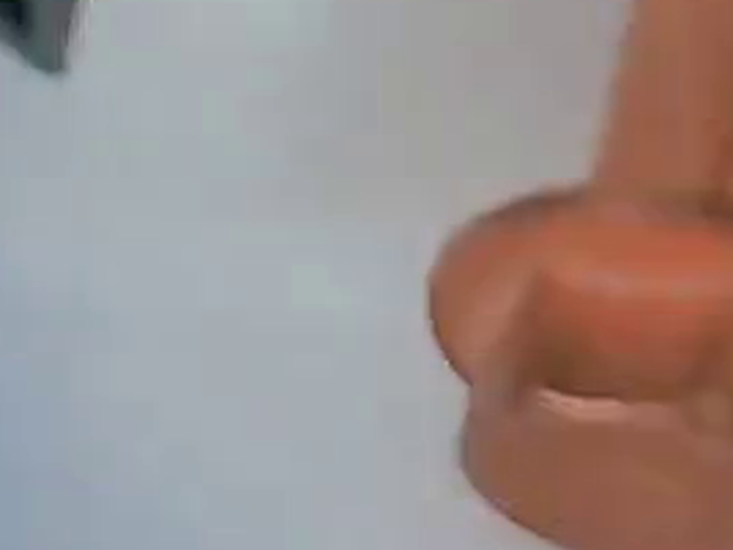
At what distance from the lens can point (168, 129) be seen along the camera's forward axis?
125mm

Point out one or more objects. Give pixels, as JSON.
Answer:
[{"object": "copper hex-head bolt", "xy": [668, 348]}]

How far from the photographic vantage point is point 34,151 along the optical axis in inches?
4.97

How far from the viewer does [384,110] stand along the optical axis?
0.123 meters

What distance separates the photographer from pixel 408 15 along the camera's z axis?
11.8 centimetres
